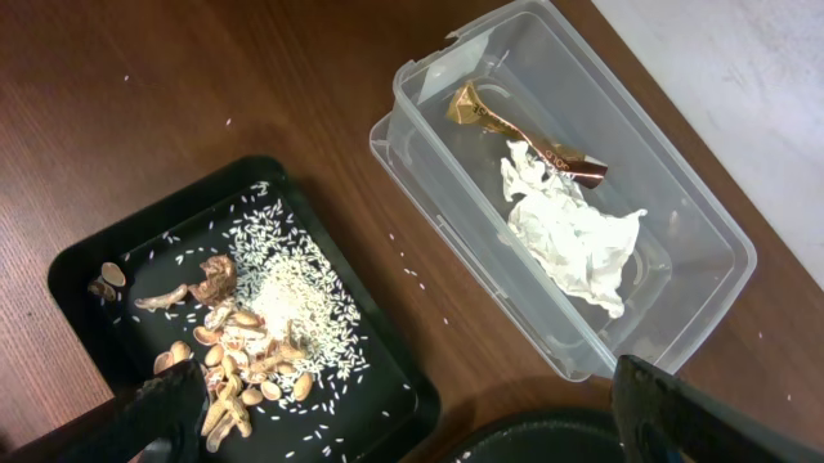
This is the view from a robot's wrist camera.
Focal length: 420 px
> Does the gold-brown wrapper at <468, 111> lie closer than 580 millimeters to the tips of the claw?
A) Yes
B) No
A
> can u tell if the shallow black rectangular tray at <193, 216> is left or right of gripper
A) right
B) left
B
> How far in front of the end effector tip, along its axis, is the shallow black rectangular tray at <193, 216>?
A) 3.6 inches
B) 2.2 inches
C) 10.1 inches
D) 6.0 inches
C
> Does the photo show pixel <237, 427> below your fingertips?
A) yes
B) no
A
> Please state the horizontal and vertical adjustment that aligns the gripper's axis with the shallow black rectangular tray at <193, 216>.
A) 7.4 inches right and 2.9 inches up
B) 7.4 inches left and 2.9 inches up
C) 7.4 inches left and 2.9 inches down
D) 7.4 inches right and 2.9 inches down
C
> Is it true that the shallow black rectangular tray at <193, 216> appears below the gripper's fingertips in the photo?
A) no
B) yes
A
